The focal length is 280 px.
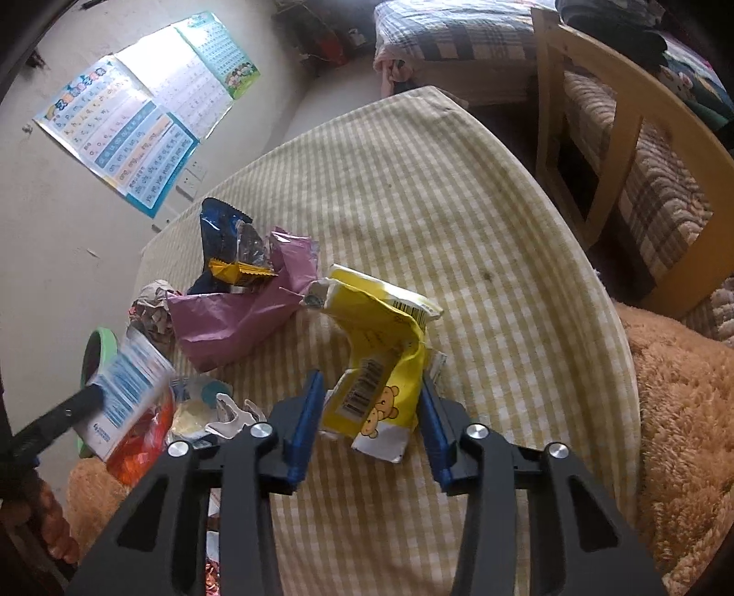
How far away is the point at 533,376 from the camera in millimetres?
128

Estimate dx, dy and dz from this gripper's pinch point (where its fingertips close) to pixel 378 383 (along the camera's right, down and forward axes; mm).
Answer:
(4, -2, 0)

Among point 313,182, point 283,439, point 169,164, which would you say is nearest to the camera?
point 283,439

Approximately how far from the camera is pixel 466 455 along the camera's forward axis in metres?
0.07

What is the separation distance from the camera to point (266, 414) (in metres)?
0.18

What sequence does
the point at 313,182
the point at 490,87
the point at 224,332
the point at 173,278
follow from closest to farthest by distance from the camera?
the point at 224,332
the point at 313,182
the point at 173,278
the point at 490,87

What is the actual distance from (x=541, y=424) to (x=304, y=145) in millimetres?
360

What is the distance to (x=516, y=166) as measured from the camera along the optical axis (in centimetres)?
15.9

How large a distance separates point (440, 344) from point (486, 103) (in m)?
0.51

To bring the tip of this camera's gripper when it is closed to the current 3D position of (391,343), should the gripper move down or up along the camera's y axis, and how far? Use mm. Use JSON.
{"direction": "up", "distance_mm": 21}

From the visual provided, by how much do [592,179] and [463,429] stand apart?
17.96 inches

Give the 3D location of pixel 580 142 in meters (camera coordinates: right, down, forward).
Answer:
(0.329, -0.258, 0.284)

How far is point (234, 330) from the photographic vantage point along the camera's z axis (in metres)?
0.18

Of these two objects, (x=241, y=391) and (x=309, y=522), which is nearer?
(x=309, y=522)

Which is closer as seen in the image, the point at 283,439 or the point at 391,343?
the point at 283,439

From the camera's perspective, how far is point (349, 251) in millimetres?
205

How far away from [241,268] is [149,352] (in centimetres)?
10.9

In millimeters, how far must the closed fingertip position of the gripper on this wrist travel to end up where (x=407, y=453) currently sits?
47

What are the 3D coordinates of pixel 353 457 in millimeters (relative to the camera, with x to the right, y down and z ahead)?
(-8, 85, 147)

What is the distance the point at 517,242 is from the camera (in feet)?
0.52

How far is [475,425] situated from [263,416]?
0.15m

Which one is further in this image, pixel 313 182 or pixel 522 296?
pixel 313 182

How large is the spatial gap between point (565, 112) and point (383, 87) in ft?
1.05

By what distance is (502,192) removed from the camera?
0.17m

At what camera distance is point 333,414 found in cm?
12.7

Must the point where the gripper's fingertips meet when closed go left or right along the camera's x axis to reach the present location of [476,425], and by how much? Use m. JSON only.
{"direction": "right", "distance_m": 0.033}

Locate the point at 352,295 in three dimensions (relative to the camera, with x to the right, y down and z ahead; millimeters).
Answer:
(-7, -6, 128)
